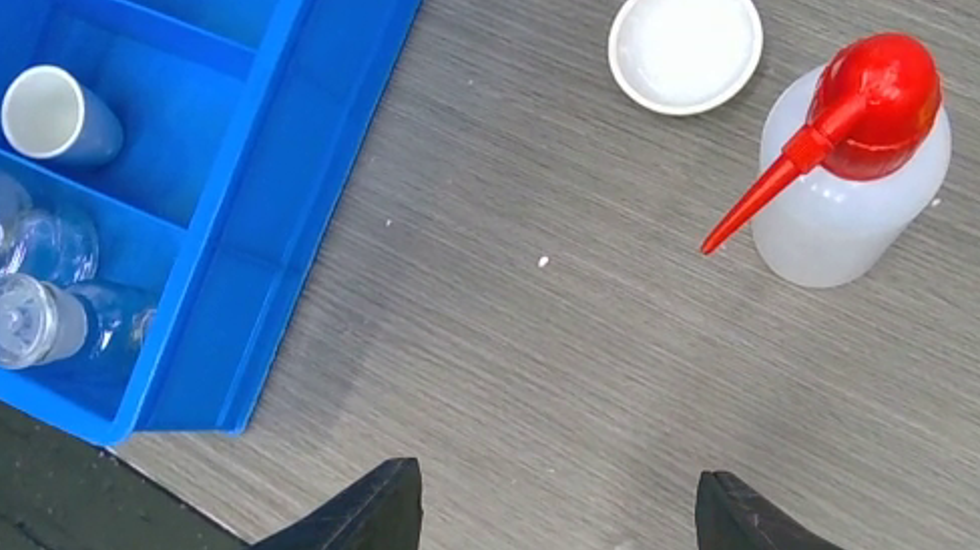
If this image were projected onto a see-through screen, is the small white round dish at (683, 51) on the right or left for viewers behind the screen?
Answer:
left
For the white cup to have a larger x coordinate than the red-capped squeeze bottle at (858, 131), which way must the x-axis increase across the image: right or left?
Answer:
left
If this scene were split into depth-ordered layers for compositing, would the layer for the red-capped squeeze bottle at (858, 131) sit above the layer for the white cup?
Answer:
yes
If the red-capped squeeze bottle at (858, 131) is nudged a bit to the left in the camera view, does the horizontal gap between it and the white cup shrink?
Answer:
yes
